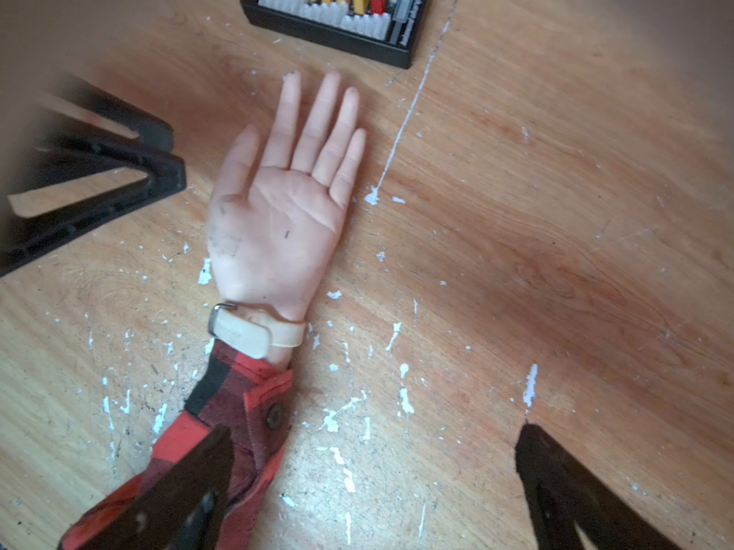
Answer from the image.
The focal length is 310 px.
Distance from the fingertips to the watch at [257, 331]: 11.3 cm.
